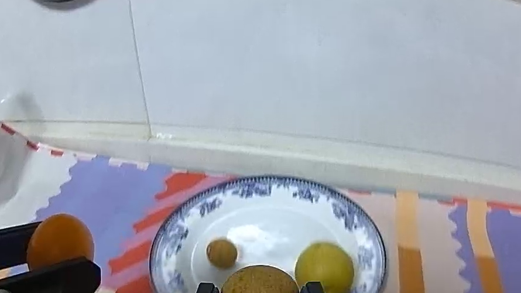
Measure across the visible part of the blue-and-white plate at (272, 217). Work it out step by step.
Physical size ≈ 22.2 cm
Opposite edges: (152, 245), (385, 249)
Apparent size = √((385 - 152)² + (249 - 245)²) = 233 px
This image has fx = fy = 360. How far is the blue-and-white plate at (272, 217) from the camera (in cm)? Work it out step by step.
Depth = focal length · physical size / apparent size = 360 · 22.2 / 233 = 34.3 cm
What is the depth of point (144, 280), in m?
0.318
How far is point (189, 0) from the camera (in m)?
0.333
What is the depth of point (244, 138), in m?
0.422
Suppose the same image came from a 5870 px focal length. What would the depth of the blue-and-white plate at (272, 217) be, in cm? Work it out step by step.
Depth = focal length · physical size / apparent size = 5870 · 22.2 / 233 = 559.3 cm
